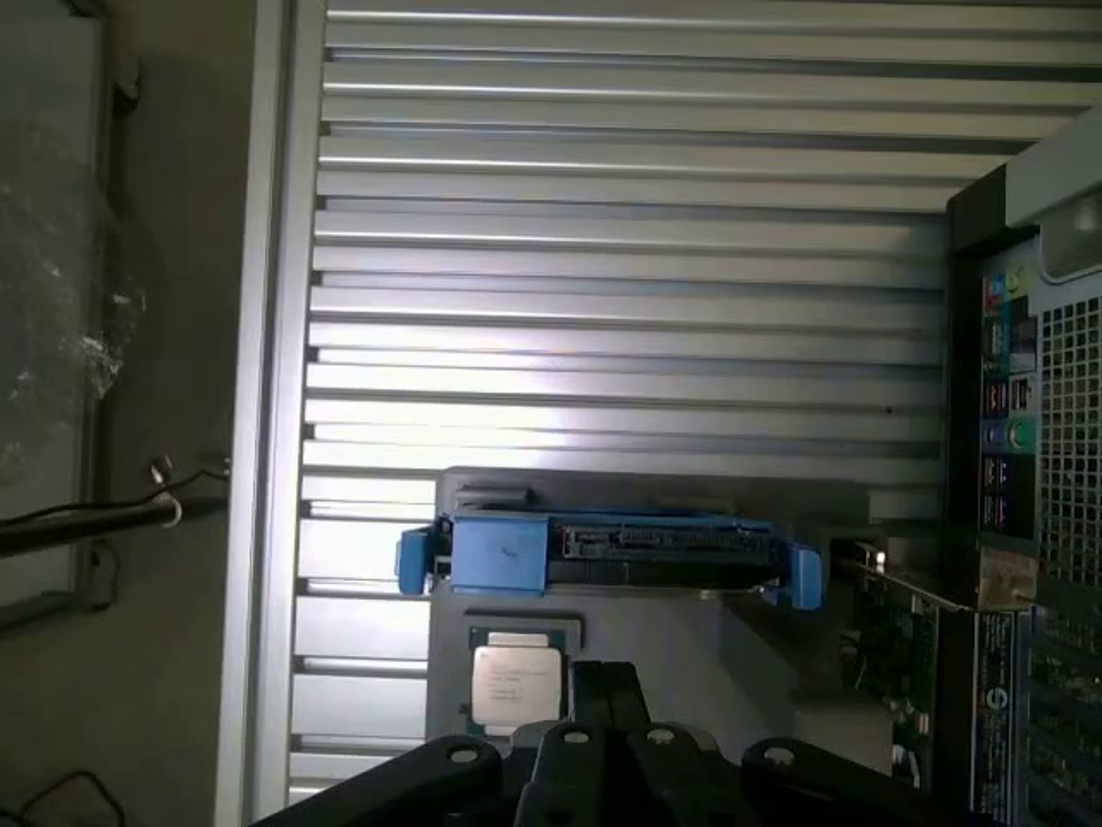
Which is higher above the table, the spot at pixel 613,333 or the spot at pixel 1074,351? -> The one that's higher is the spot at pixel 1074,351.
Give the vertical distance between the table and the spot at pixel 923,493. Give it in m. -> The spot at pixel 923,493 is 0.000 m above the table.
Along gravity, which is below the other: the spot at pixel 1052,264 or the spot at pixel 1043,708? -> The one that's lower is the spot at pixel 1043,708.
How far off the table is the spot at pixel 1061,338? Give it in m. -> The spot at pixel 1061,338 is 0.068 m above the table.
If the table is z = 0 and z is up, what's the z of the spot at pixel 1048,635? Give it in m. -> Relative to the table, the height of the spot at pixel 1048,635 is 0.050 m.
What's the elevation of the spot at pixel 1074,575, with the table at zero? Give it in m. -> Measured up from the table, the spot at pixel 1074,575 is at 0.071 m.
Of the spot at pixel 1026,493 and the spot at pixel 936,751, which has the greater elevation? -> The one that's higher is the spot at pixel 936,751.
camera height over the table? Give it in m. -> The lens's height over the table is 0.344 m.
